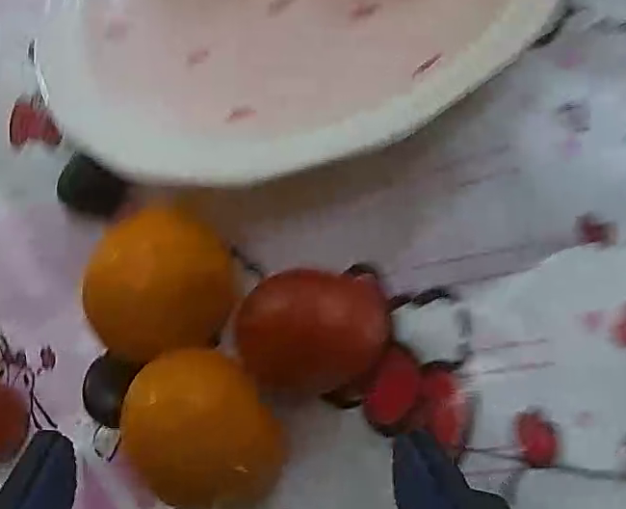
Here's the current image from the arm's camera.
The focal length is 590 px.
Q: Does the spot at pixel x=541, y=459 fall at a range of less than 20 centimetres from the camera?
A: Yep.
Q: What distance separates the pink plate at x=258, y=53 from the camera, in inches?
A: 7.4
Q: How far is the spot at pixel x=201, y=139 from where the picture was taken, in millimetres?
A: 168
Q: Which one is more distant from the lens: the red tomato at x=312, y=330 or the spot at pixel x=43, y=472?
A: red tomato at x=312, y=330
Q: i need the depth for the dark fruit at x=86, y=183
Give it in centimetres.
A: 18.8
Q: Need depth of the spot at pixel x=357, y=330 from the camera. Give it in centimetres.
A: 13.7
